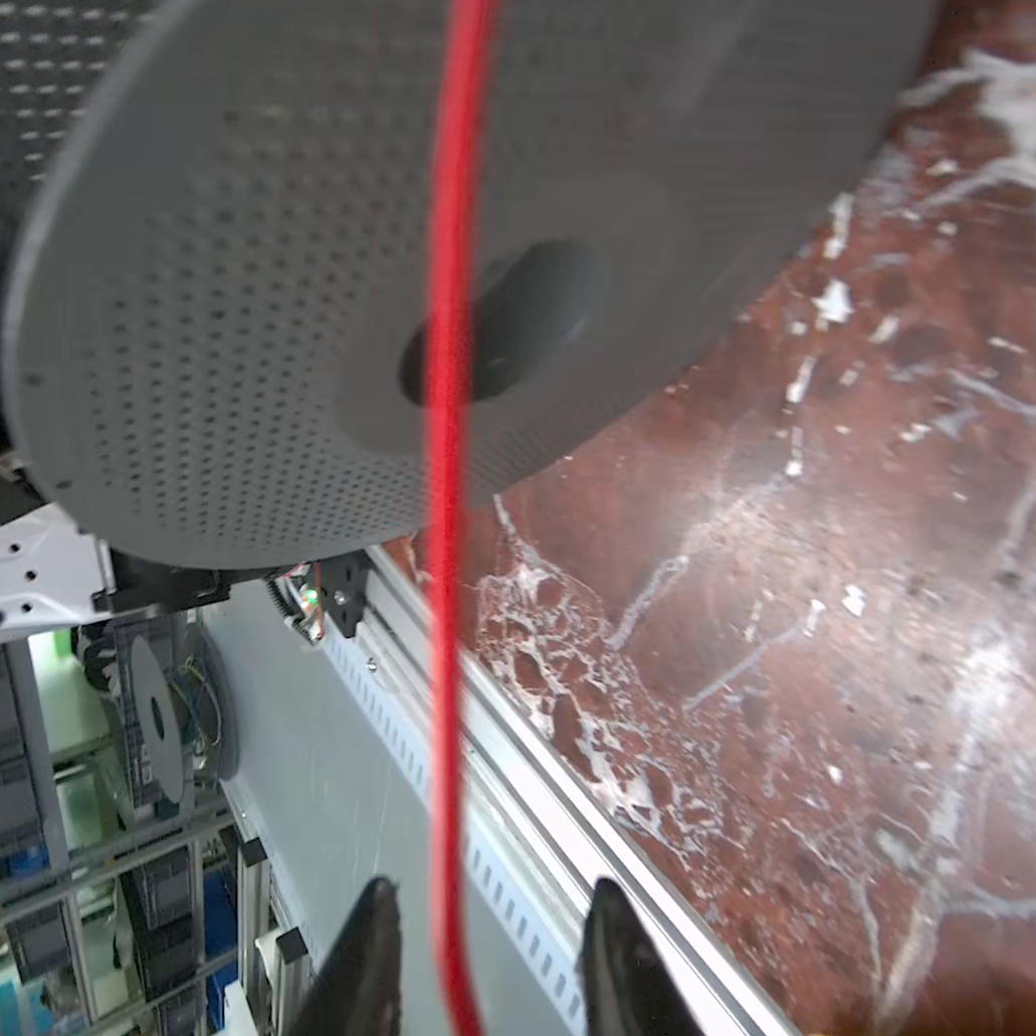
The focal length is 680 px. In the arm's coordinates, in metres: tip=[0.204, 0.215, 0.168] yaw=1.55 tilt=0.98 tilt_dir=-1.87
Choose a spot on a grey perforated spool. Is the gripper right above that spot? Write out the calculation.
Grey perforated spool: at (710, 51)
Going straight down, the gripper lands at: (954, 630)
Offset right in the image ≈ -0.012 m
Offset up in the image ≈ 0.114 m
Image right, in the arm's axes = (cos(yaw), sin(yaw)) = (cos(1.55), sin(1.55)) = (0.021, 1.000)
Image up, in the arm's axes = (-sin(yaw), cos(yaw)) = (-1.000, 0.021)
Move = offset right × image right + offset up × image up = -0.012 × (0.021, 1.000) + 0.114 × (-1.000, 0.021) = (-0.114, -0.010) m
Target = tip + move = (0.204, 0.215) + (-0.114, -0.010) = (0.090, 0.205) m
Distance to move = √((-0.114)² + (-0.010)²) = 0.114 m
Lined up (within 0.02 m)? 0.114 ≥ 0.02, so no
